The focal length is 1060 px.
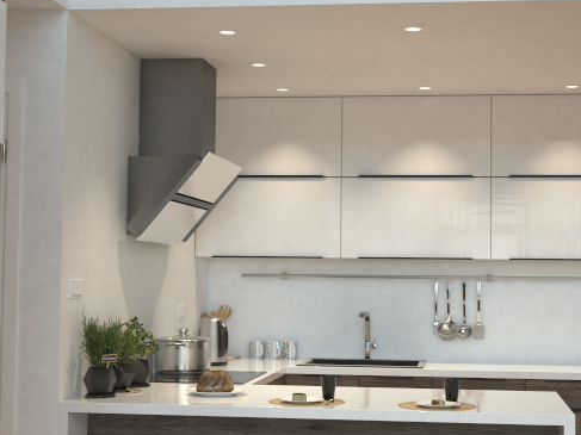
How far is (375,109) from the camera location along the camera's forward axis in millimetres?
6128

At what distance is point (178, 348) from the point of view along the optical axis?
17.2ft

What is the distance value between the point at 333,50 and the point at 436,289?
1937 mm

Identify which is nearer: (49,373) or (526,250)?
(49,373)

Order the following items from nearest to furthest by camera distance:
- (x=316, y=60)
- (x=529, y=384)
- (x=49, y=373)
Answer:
(x=49, y=373) < (x=316, y=60) < (x=529, y=384)

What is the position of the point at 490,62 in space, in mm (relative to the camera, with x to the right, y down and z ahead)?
(978, -756, 5126)

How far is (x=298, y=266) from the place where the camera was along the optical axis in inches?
255

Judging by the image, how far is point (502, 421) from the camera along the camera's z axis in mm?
3889

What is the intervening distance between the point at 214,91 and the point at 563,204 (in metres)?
2.08

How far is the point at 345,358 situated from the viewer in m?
6.40

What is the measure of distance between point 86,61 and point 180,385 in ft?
4.90

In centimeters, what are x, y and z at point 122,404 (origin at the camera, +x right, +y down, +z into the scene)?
(-65, 73, 412)

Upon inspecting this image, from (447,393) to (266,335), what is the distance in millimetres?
2462

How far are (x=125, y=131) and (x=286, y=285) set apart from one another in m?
1.86

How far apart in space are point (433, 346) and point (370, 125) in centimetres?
138

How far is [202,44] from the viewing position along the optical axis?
15.9ft

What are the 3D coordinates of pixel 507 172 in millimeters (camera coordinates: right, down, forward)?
(1238, -258, 5985)

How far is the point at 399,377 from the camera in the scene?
574 cm

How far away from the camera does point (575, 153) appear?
5929mm

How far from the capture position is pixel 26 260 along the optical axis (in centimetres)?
422

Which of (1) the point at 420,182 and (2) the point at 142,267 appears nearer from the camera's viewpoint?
(2) the point at 142,267

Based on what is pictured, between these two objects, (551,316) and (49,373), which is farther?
(551,316)

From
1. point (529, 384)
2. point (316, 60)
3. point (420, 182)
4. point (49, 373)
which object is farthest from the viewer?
point (420, 182)
